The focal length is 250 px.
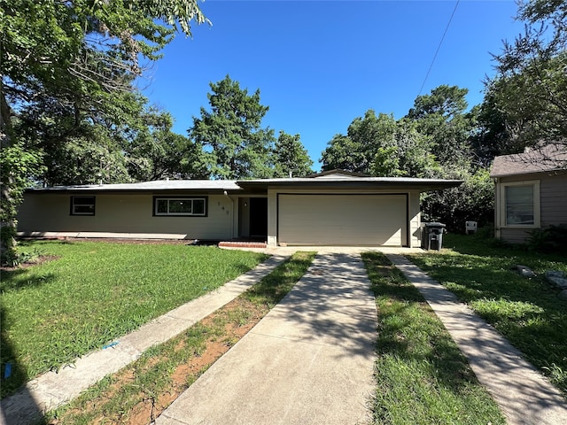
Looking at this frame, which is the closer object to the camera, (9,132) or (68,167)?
(9,132)

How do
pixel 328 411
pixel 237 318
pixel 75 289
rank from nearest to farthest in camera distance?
pixel 328 411 < pixel 237 318 < pixel 75 289

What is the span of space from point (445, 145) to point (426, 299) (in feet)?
74.4

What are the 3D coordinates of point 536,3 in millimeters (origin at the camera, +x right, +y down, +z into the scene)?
(5508, -4543, 5500)

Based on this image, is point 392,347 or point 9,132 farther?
point 9,132

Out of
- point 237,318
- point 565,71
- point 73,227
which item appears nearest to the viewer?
point 237,318

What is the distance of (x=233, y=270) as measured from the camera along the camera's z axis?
19.4 ft

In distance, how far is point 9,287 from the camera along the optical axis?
4.43m

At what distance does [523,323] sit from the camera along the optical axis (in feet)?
10.4

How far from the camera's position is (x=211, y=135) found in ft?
80.6

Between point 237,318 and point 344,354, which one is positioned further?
point 237,318

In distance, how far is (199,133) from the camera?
79.6 feet

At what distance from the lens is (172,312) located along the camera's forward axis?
3.56 meters

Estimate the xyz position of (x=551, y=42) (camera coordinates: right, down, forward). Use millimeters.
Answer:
(5711, -3616, 5383)

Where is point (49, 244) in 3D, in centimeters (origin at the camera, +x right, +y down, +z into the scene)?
(-926, 128, 998)

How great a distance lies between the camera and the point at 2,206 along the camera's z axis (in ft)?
18.6

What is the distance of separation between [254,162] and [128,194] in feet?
47.5

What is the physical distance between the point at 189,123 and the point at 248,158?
6.87 m

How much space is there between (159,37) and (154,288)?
9095 mm

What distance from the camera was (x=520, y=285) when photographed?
15.4ft

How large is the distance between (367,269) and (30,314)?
6.12m

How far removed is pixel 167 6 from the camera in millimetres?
6379

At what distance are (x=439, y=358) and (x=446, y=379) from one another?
343mm
